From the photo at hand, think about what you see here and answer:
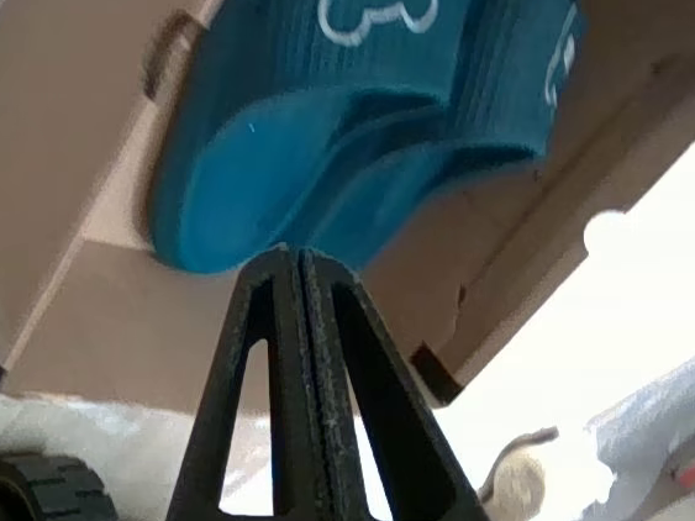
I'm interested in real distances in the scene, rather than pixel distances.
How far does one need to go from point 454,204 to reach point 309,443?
16.38 inches

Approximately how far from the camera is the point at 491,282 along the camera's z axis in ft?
1.563

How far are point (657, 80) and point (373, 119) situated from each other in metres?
0.153

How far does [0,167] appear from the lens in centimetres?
31.3

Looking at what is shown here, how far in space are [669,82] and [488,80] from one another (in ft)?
0.385

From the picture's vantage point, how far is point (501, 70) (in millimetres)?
374

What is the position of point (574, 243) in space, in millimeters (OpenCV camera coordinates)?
(119, -8, 453)

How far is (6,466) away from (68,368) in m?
0.216

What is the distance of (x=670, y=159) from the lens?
1.416 ft

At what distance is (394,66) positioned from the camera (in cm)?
32.3

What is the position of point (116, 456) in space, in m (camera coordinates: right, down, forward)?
(-0.177, 0.149, 0.589)

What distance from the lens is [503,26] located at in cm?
37.2

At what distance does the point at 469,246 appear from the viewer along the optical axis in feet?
1.601

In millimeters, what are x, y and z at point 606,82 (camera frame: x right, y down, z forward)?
(134, -94, 455)

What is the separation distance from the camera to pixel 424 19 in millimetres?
328

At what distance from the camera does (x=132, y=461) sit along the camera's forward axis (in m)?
0.602
